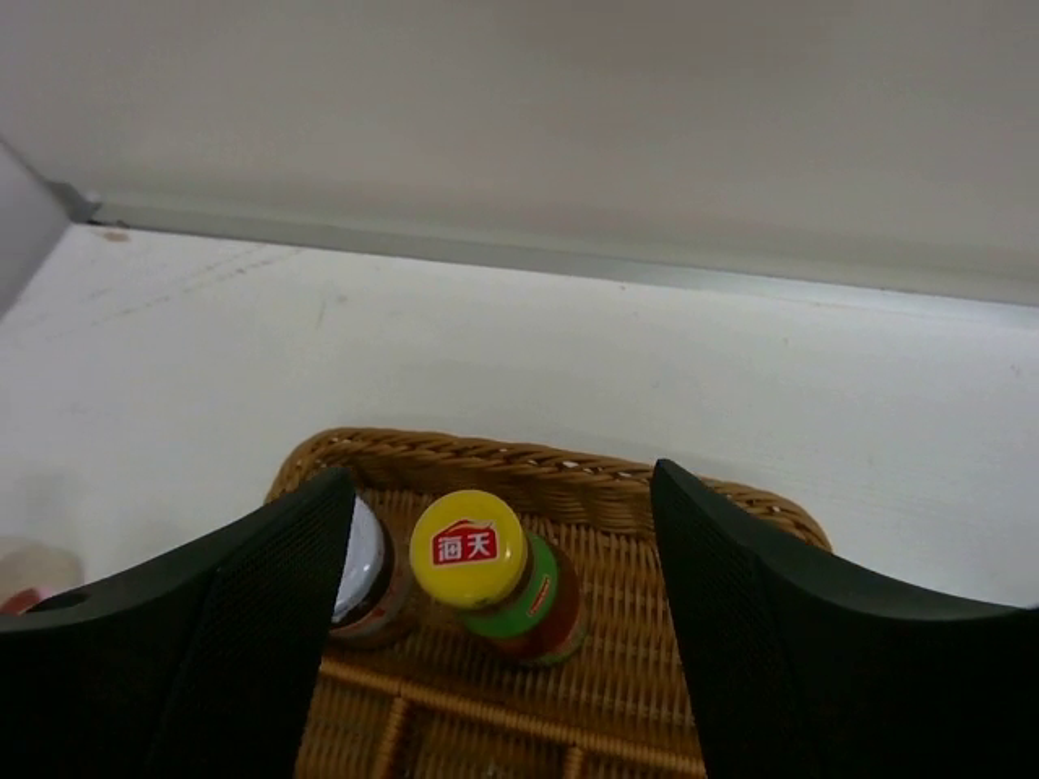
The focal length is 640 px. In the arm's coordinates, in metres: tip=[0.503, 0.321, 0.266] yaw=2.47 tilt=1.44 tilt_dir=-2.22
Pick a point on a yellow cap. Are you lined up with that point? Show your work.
Yellow cap: at (466, 539)
Where the gripper would land if lowered straight down: (536, 561)
Gap right in the image ≈ -0.016 m
Gap up in the image ≈ 0.000 m
Image right, in the arm's axes = (cos(yaw), sin(yaw)) = (cos(2.47), sin(2.47)) = (-0.783, 0.622)
Image up, in the arm's axes = (-sin(yaw), cos(yaw)) = (-0.622, -0.783)
Move = gap right · image right + gap up · image up = -0.016 · (-0.783, 0.622) + 0.000 · (-0.622, -0.783) = (0.013, -0.010) m
Target = tip + move = (0.503, 0.321) + (0.013, -0.010) = (0.516, 0.311) m
Length of the move = √(0.013² + (-0.010)²) = 0.016 m
Lined up (within 0.02 m)? 0.016 < 0.02, so yes
